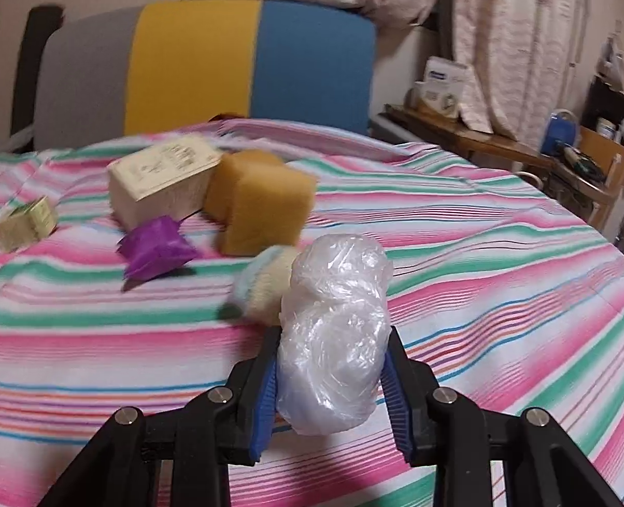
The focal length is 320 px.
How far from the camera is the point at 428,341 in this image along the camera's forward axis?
7.32 inches

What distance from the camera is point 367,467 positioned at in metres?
0.116

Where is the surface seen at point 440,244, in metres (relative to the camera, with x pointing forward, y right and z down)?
(0.296, 0.126, -0.008)

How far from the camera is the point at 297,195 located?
0.708 feet

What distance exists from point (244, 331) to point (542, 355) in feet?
0.678

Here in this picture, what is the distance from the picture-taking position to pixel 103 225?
228mm

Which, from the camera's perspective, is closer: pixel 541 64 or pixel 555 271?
pixel 555 271

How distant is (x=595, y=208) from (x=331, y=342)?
2.097 metres

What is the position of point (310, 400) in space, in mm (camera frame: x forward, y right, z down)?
(89, -1, 44)

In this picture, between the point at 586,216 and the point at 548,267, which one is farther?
the point at 586,216

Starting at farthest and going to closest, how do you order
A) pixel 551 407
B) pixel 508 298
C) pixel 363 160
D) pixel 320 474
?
pixel 363 160 → pixel 508 298 → pixel 551 407 → pixel 320 474

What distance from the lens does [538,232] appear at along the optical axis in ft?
1.185

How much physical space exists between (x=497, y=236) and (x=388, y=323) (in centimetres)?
27.4

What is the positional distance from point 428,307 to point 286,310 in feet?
0.425

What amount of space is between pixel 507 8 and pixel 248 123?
49.08 inches

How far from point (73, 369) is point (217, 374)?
0.278 feet

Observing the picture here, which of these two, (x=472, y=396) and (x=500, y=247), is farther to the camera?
(x=500, y=247)

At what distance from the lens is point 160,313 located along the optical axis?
17.9cm

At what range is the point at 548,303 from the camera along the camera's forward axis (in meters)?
0.233

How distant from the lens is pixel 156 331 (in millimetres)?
167

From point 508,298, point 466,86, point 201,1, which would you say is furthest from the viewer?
point 466,86

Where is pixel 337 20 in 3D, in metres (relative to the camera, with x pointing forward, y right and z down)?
(0.800, 0.068, -0.730)

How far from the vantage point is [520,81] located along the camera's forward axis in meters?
1.043
